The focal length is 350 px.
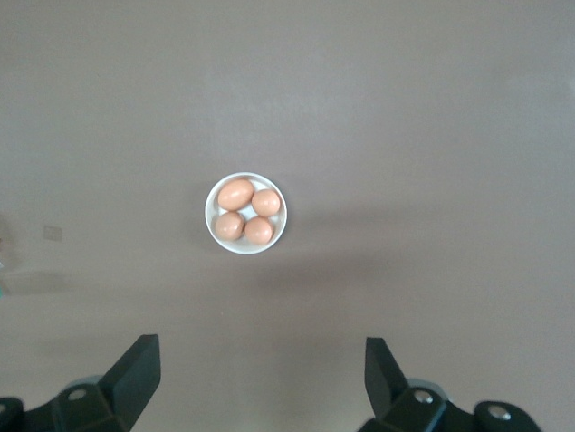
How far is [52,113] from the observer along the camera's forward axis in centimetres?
53.5

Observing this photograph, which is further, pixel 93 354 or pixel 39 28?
pixel 93 354

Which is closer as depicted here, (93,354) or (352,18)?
(352,18)

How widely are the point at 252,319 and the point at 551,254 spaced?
50.6 cm

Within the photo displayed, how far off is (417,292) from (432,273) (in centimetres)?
4.0

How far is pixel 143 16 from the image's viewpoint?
511 mm

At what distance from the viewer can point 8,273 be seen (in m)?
0.578

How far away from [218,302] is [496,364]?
492 mm

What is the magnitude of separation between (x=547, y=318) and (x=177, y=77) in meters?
0.721

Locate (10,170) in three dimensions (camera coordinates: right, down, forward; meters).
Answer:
(-0.437, -0.071, 0.550)

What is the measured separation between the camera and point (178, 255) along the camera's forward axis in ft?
1.877

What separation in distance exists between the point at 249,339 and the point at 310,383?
13.4 cm

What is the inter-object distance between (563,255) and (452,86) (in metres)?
0.336

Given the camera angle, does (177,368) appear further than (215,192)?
Yes

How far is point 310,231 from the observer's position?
0.564m

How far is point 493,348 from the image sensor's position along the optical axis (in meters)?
0.596

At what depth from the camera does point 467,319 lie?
0.588m

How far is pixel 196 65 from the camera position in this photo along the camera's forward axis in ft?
1.714

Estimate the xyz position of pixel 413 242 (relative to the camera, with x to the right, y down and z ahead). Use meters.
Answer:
(0.204, 0.043, 0.566)

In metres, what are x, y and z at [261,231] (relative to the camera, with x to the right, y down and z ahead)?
(-0.038, 0.023, 0.513)

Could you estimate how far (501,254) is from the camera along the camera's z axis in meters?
0.569
